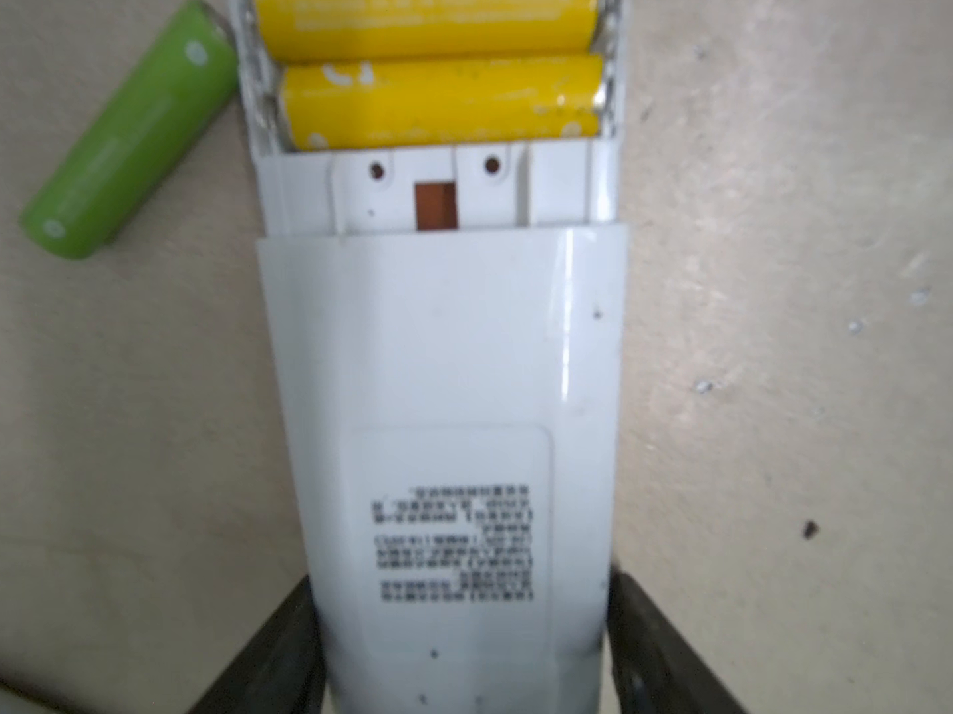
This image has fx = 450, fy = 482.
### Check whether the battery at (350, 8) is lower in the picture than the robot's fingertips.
no

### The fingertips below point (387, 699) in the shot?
no

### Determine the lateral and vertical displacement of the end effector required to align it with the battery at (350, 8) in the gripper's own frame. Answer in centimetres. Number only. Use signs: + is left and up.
(1.3, 9.8)

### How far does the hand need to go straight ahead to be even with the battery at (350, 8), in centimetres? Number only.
0.6

